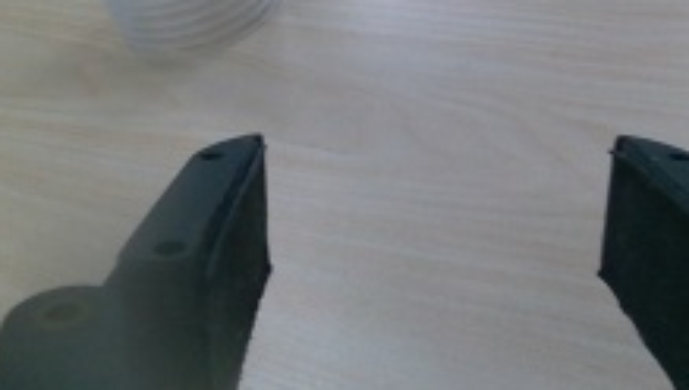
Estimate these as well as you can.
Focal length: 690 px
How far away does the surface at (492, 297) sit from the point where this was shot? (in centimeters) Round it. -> 16
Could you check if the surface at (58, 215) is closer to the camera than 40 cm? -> Yes
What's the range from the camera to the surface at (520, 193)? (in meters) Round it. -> 0.18
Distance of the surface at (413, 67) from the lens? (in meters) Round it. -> 0.23
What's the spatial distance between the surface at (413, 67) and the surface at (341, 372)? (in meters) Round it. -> 0.11
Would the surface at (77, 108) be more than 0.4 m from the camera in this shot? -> No
